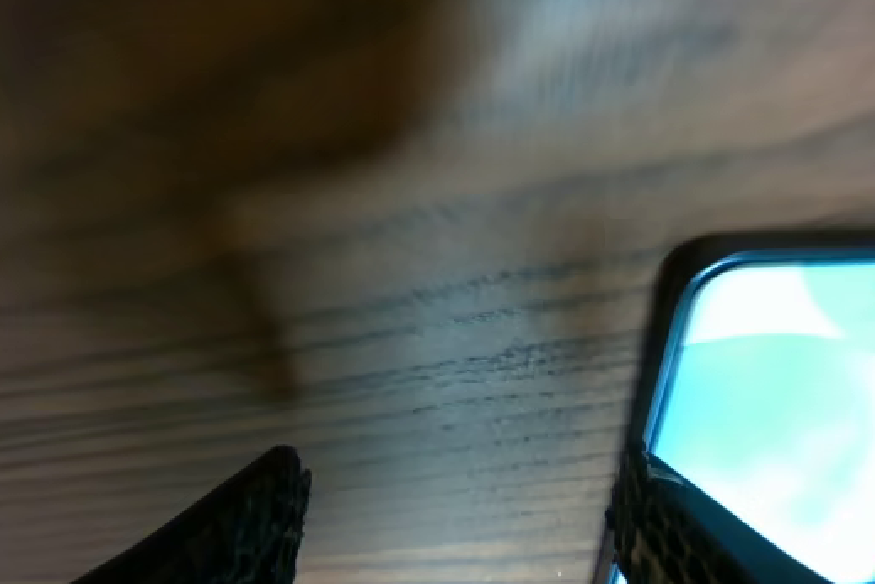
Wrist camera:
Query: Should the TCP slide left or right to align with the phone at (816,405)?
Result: Right
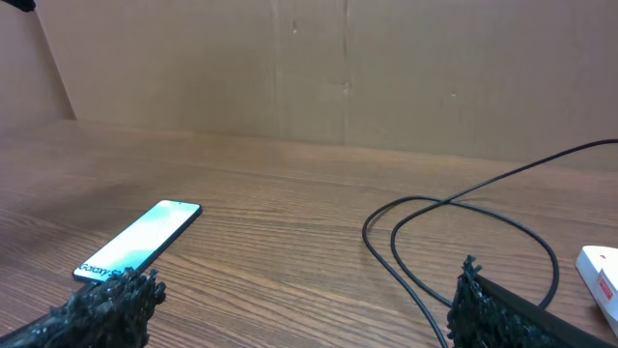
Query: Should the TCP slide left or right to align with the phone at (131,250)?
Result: Left
